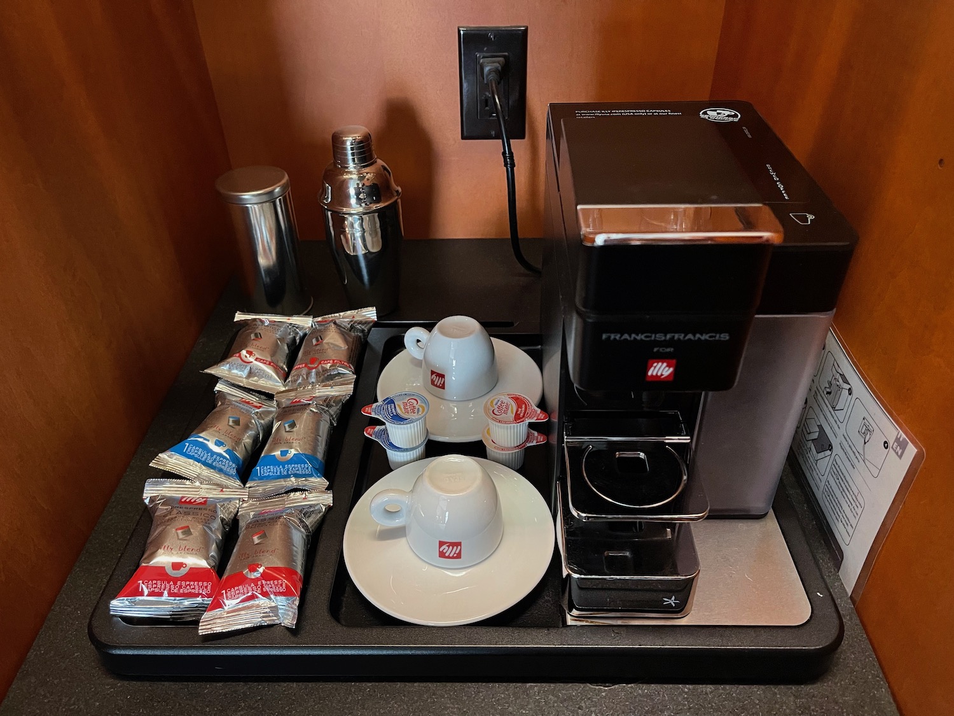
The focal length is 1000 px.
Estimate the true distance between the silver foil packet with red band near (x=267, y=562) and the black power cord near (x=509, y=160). 0.398 m.
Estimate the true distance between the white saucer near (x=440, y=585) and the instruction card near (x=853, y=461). 0.262 m.
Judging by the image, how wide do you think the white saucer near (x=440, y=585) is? 0.126 m.
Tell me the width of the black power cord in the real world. 0.008 m.
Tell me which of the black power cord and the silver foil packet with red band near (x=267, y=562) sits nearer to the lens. The silver foil packet with red band.
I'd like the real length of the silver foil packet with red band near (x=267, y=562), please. 0.097 m.
